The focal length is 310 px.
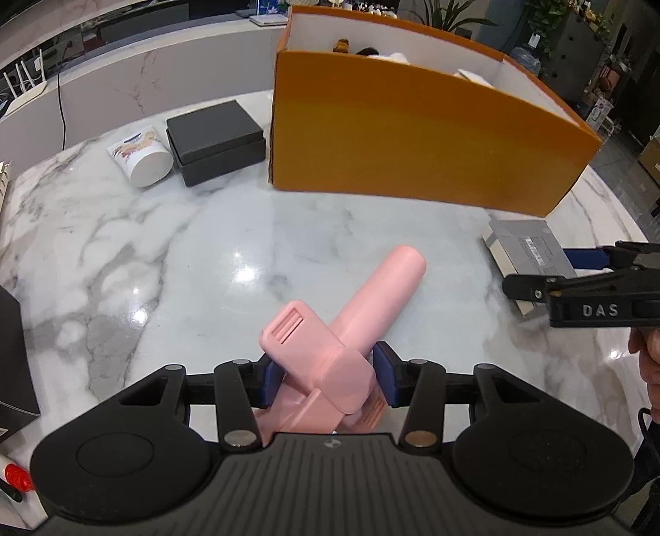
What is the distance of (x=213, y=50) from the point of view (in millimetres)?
833

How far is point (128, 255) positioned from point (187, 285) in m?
0.058

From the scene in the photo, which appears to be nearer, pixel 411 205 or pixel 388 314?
pixel 388 314

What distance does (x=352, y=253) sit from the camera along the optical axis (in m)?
0.213

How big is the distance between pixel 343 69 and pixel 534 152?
0.571 feet

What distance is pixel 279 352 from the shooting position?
0.383ft

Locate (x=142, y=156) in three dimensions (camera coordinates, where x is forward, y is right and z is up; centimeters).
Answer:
(20.3, -15.4, 9.7)

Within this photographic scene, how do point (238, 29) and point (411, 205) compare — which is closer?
point (411, 205)

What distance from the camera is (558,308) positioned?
12.9 cm

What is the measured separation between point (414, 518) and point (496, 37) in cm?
258.5

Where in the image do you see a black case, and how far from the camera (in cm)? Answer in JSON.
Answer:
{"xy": [215, 142], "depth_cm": 21.1}

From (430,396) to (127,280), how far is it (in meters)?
0.197

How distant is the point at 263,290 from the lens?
0.189 metres

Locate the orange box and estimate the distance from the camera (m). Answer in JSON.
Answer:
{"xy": [413, 136], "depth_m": 0.197}

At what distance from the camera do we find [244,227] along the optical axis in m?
0.213

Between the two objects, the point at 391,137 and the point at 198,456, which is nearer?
the point at 198,456

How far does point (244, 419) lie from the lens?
2.68 inches

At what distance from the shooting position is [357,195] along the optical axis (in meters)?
0.244

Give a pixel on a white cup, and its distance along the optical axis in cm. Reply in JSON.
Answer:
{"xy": [142, 159], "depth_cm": 20.2}

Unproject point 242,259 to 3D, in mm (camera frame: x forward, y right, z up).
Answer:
(199, -59, 11)

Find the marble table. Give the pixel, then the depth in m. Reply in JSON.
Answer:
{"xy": [124, 264], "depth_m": 0.184}
